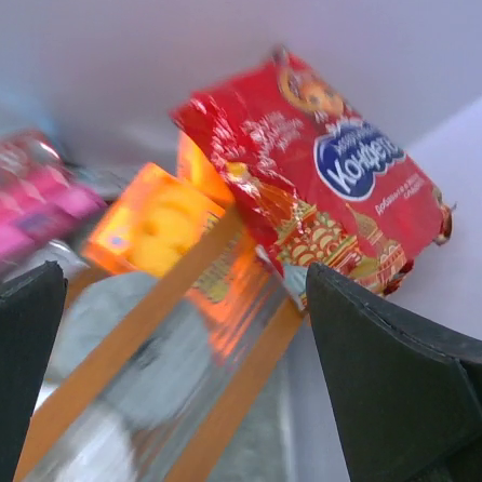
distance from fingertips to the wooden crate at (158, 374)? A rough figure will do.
About 18 centimetres from the wooden crate at (158, 374).

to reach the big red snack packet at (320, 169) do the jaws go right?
yes

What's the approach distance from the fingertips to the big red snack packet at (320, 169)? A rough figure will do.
Close to 16 centimetres.

